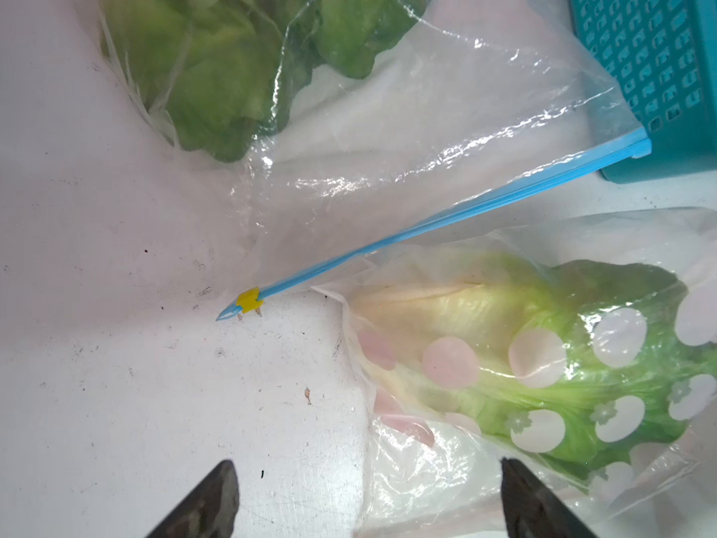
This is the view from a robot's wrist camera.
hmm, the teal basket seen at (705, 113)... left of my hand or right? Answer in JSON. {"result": "right"}
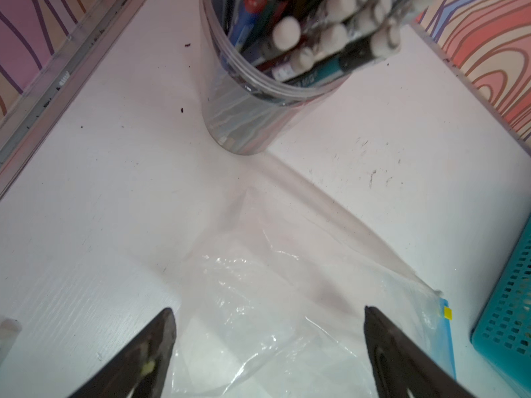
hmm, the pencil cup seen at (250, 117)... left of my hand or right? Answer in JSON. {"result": "left"}
